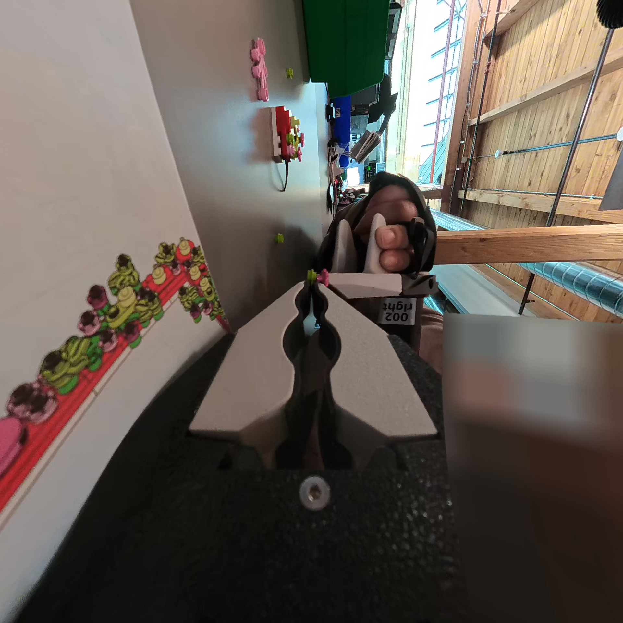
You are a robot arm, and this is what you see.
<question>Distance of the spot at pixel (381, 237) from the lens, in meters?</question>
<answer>0.178 meters</answer>
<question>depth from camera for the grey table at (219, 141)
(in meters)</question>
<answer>0.112 meters</answer>
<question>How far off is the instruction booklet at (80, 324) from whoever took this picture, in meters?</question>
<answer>0.052 meters</answer>
